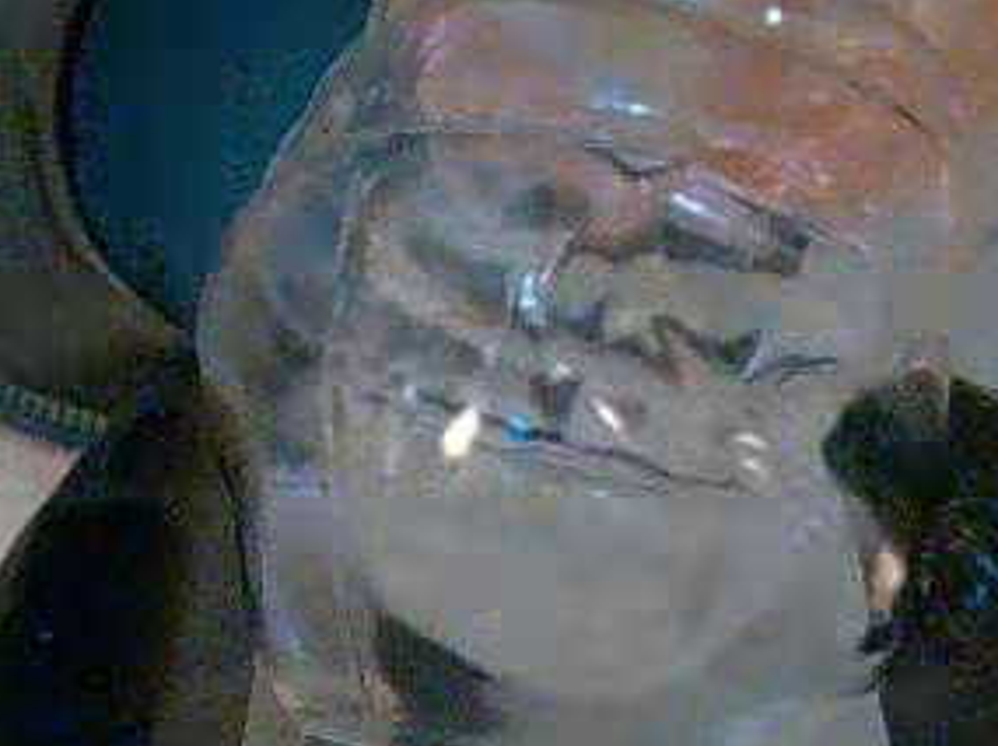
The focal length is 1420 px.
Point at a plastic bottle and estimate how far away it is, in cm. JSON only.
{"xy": [579, 250], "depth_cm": 9.5}
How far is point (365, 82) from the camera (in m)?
0.109
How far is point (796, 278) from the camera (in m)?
0.096
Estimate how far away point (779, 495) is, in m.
0.090
